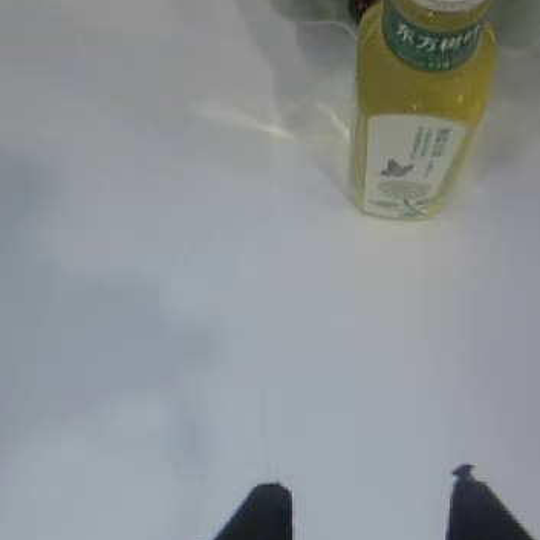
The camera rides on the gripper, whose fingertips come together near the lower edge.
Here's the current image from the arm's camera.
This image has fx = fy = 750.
For the fingers to point right at the bottle located at (424, 72), the wrist-cam view says move up.
The lateral shift required before the jaws line up with the bottle located at (424, 72) is 2.4 cm to the right.
The forward distance from the fingertips along the gripper's pointing direction to the bottle located at (424, 72) is 22.8 cm.
